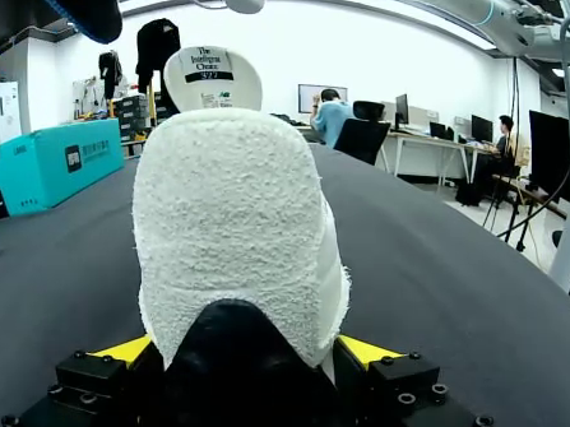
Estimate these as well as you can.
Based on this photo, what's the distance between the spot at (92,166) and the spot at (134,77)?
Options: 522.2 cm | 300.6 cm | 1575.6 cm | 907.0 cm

300.6 cm

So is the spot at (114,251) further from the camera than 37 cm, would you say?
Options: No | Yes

No

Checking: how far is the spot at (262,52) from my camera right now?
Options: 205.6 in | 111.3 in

111.3 in

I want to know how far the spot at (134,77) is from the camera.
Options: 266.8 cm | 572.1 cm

266.8 cm

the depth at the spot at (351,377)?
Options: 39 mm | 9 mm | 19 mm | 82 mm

82 mm

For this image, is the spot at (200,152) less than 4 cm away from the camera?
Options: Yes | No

No

